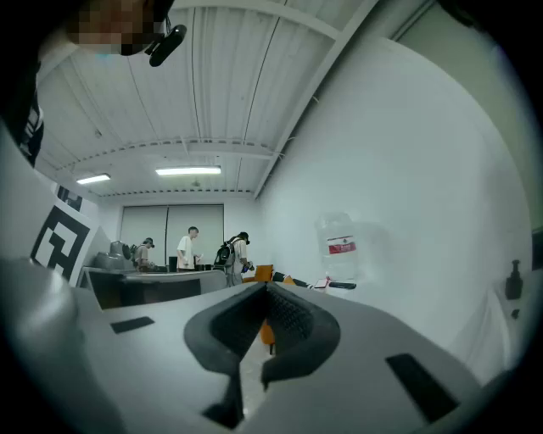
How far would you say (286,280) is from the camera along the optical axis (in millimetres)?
1692

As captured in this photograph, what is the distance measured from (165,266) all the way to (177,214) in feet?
4.938

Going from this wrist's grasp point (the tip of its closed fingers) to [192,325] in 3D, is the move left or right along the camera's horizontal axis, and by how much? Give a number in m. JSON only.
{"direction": "left", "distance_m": 0.029}

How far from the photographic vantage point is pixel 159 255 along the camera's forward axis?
2.917m

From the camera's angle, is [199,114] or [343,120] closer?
[343,120]

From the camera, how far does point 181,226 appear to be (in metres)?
3.278

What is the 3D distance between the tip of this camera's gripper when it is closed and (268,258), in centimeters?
305.2

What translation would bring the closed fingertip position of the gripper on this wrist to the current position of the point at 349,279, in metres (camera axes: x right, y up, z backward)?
(0.531, -0.341, -0.614)

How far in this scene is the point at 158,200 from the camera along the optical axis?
10.034ft

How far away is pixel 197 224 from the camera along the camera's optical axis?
340.2 cm

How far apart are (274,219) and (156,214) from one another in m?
3.529

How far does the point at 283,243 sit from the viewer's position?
7.236 feet

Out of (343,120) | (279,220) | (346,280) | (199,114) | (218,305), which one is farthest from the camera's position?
(279,220)

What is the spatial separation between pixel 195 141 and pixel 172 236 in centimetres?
274.1

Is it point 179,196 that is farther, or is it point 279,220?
point 179,196

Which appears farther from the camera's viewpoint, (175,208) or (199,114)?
(175,208)

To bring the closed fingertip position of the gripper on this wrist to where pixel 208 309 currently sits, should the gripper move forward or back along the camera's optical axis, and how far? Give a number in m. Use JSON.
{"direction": "back", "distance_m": 0.047}

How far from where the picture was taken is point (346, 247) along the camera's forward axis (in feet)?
2.401

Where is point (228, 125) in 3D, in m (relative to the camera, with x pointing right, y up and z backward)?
(-0.599, 1.378, -1.589)

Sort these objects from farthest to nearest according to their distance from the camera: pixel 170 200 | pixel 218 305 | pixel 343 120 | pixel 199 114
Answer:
pixel 170 200 → pixel 199 114 → pixel 343 120 → pixel 218 305

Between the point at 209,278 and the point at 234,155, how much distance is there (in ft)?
7.421

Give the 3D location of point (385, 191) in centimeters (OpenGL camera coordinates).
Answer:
(73.4, 17.5, -63.8)

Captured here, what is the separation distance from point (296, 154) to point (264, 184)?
163.9cm

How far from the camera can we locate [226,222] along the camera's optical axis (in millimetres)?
3465

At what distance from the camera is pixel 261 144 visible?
2043mm

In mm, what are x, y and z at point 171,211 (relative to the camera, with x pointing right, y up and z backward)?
(-2916, 243, -3286)

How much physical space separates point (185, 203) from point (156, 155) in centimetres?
184.2
